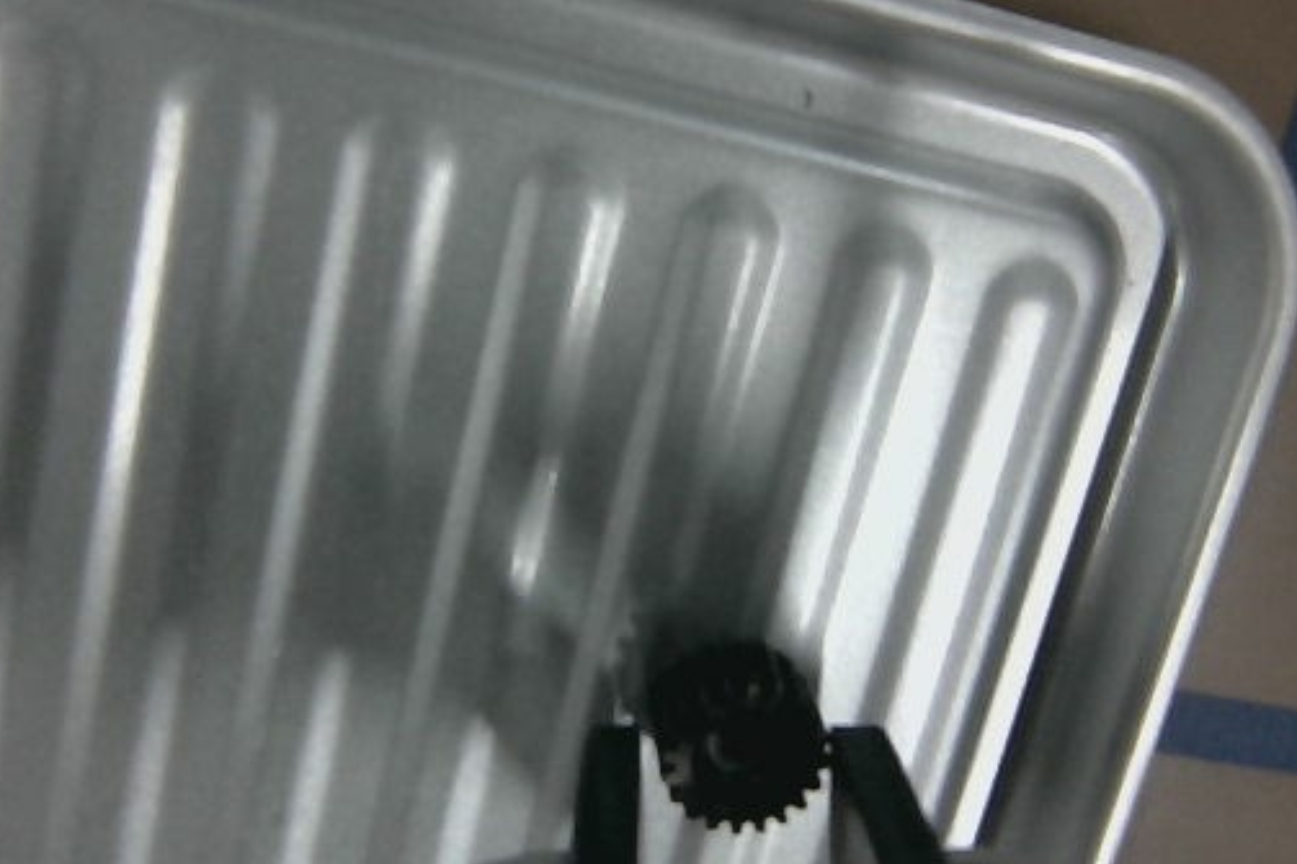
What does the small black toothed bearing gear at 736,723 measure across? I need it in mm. 20 mm
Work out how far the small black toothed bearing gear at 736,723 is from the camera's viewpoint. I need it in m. 0.15 m
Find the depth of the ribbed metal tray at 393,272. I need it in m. 0.14 m
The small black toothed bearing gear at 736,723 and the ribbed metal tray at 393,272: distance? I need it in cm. 7 cm
